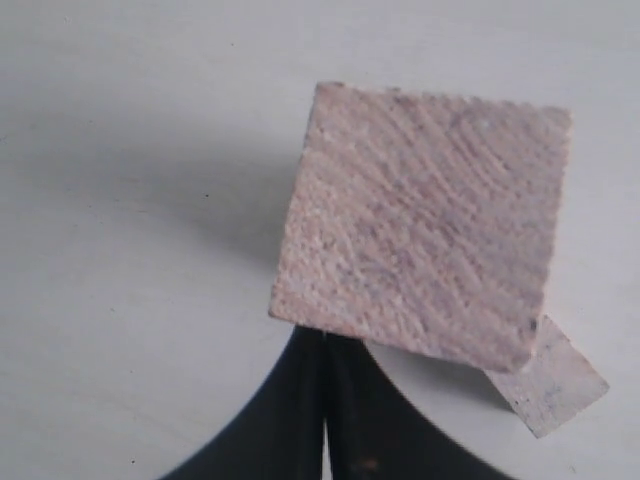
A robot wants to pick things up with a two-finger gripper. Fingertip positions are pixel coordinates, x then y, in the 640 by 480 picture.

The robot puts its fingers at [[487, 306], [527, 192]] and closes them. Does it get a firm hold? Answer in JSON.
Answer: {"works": false, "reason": "too_narrow"}

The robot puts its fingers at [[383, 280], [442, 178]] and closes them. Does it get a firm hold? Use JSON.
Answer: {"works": false, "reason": "too_narrow"}

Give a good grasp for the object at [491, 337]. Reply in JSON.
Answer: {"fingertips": [[281, 206], [582, 262]]}

